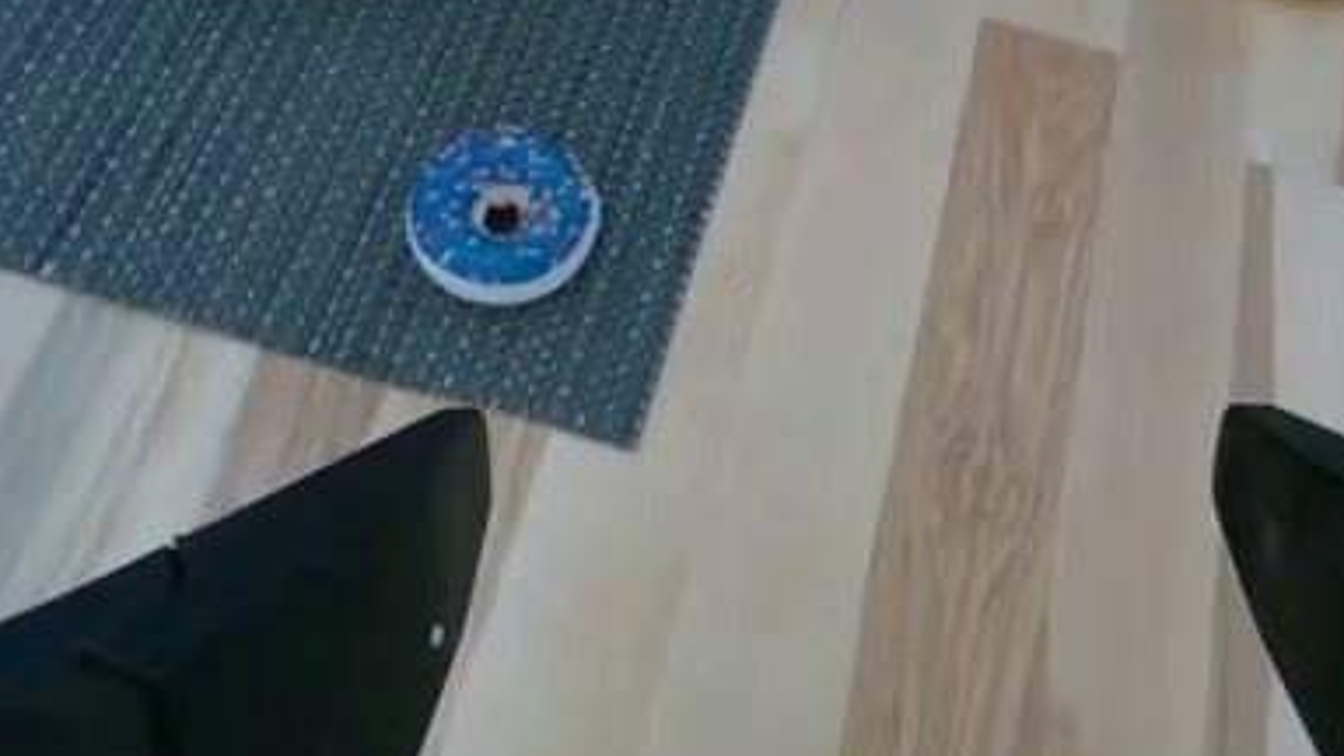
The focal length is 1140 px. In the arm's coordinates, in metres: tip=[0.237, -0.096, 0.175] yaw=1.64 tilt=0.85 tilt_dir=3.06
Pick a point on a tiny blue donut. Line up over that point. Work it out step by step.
Tiny blue donut: at (502, 215)
Where the gripper would land: (676, 699)
Error right in the picture ≈ -0.053 m
Error up in the picture ≈ 0.121 m
Picture right, in the arm's axes = (cos(yaw), sin(yaw)) = (cos(1.64), sin(1.64)) = (-0.069, 0.998)
Picture up, in the arm's axes = (-sin(yaw), cos(yaw)) = (-0.998, -0.069)
Move = error right × picture right + error up × picture up = -0.053 × (-0.069, 0.998) + 0.121 × (-0.998, -0.069) = (-0.117, -0.061) m
Target = tip + move = (0.237, -0.096) + (-0.117, -0.061) = (0.120, -0.157) m
Distance to move = √((-0.117)² + (-0.061)²) = 0.132 m
Lined up before moving (within 0.02 m)? 0.132 ≥ 0.02, so no
